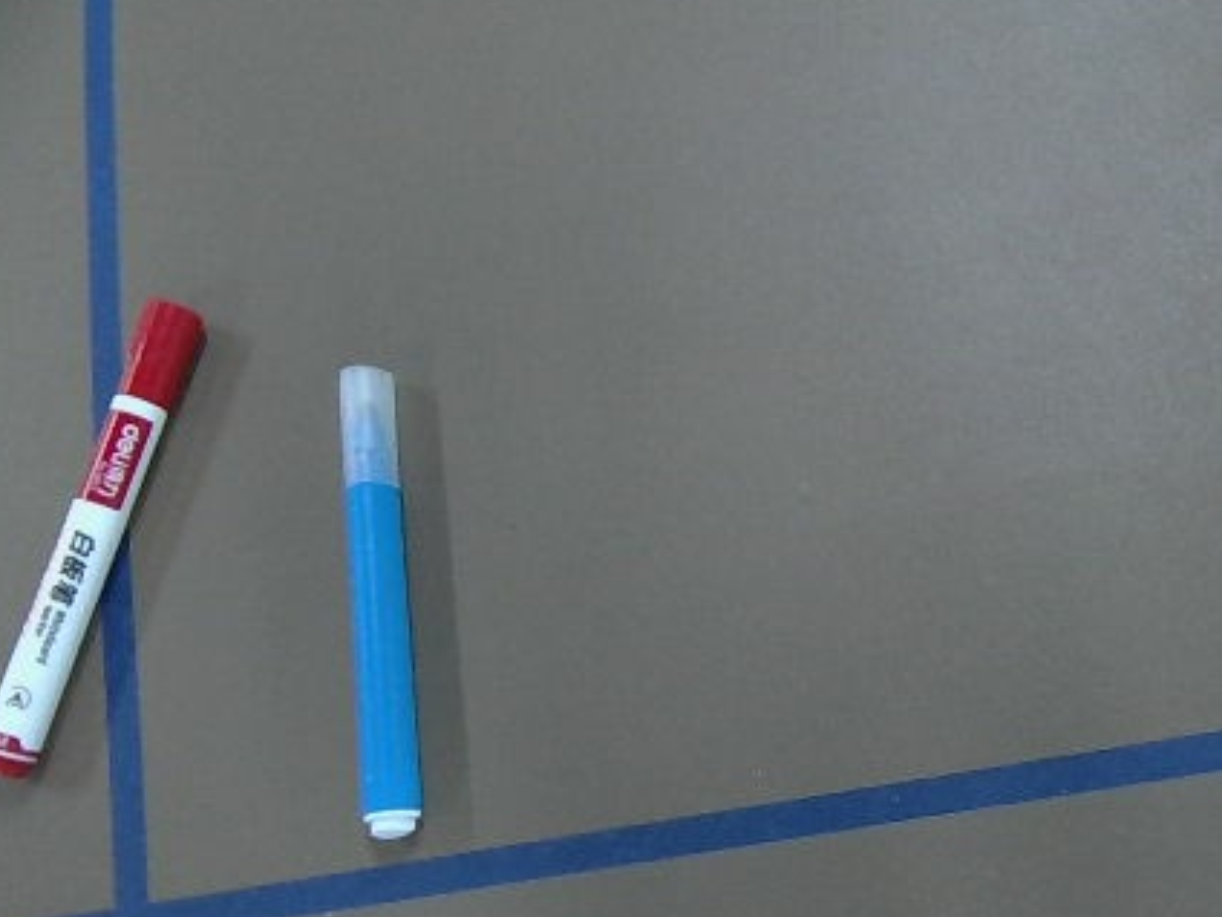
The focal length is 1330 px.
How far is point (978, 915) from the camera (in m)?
0.337
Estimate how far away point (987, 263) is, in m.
0.373
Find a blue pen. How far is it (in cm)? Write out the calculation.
Location: (367, 387)
Edge pixels: (368, 366), (393, 838)
Span in the image = sqrt((393 - 368)^2 + (838 - 366)^2) = 473 px
Actual span: about 13.4 cm
Depth = focal length * actual span / span in the image = 1330 * 13.4 / 473 = 37.7 cm
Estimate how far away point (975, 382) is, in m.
0.366
